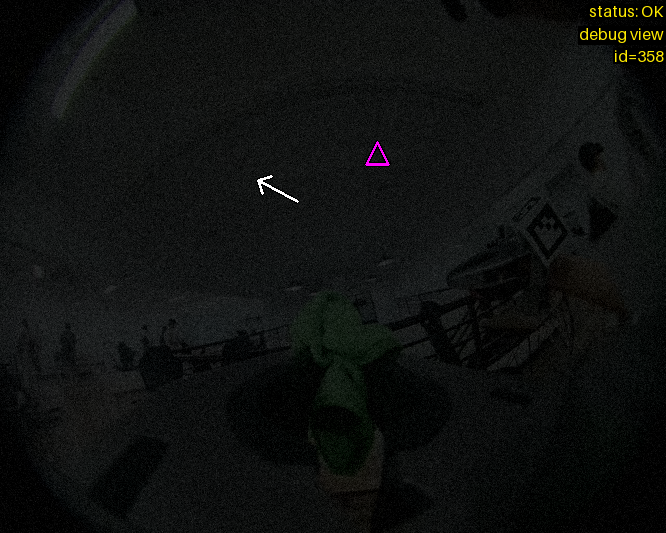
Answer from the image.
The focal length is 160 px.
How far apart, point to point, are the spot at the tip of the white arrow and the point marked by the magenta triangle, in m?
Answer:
2.2 m
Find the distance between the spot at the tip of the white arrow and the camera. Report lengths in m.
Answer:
2.5 m
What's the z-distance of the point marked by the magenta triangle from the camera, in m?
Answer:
2.4 m
